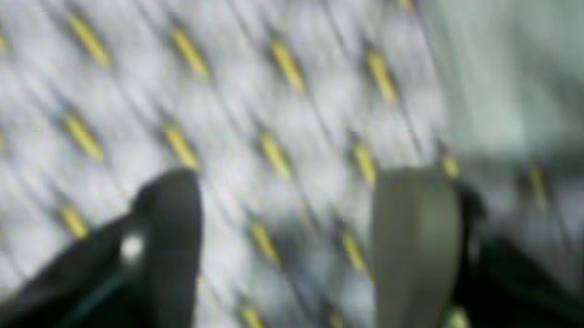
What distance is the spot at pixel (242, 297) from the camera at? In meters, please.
0.150 meters
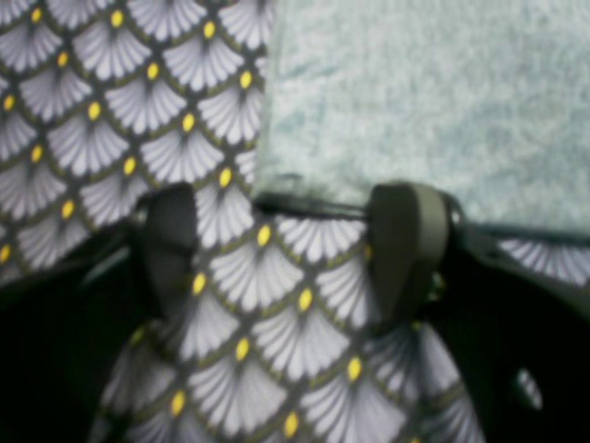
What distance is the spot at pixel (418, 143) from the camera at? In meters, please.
0.125 meters
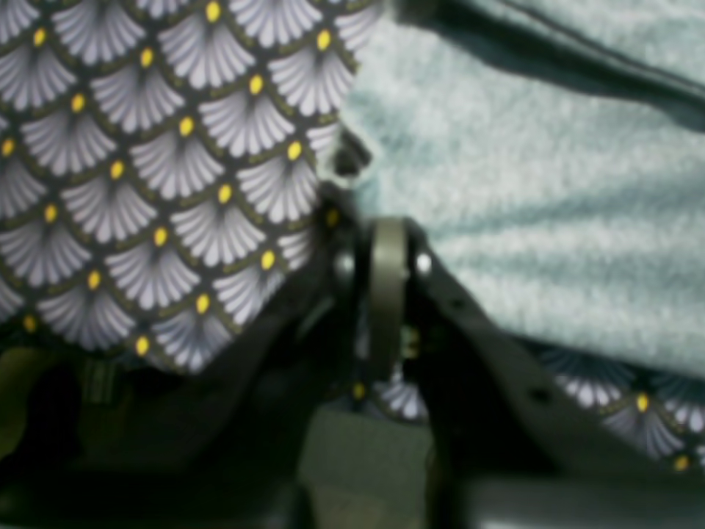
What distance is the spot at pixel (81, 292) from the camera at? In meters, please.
0.149 meters
